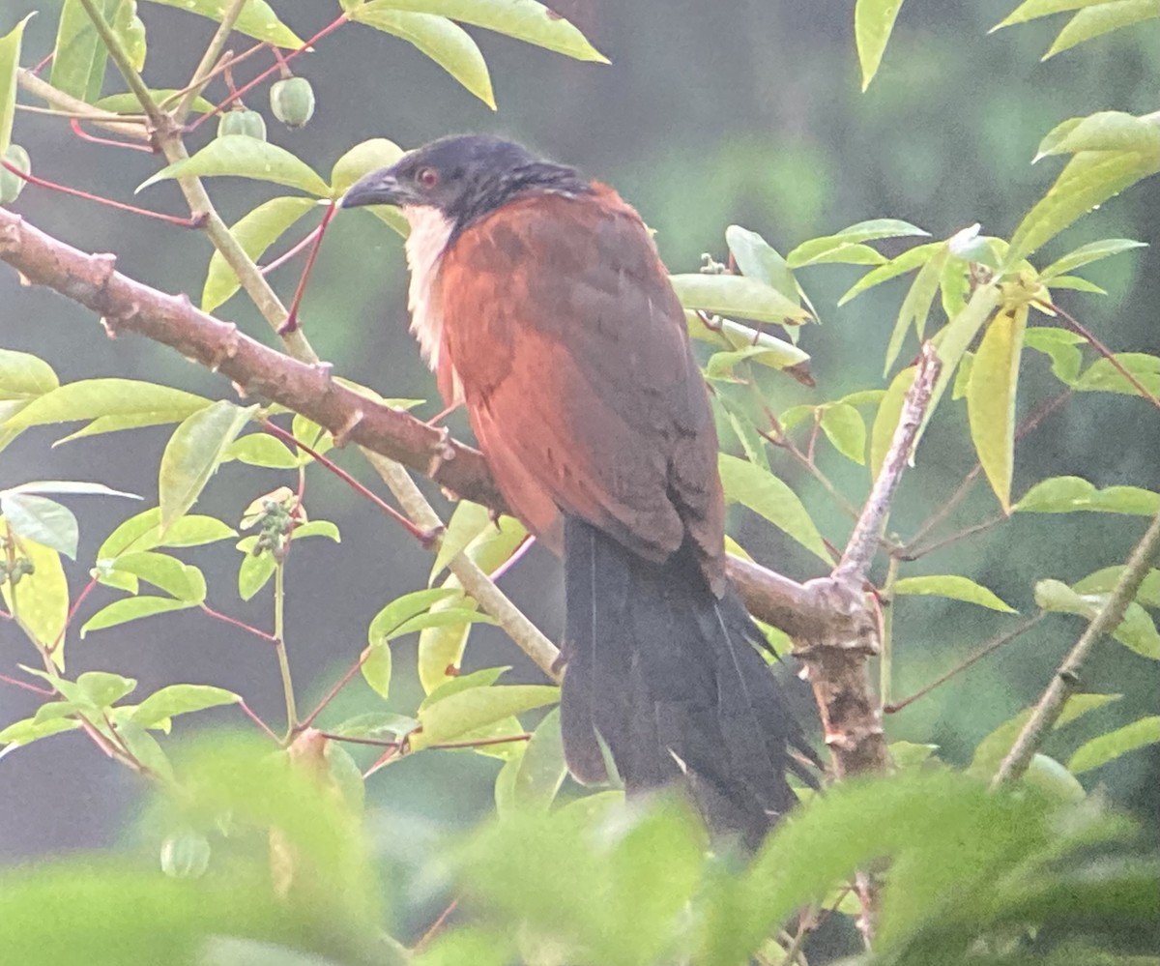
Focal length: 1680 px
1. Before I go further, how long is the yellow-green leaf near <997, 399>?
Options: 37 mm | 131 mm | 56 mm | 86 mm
86 mm
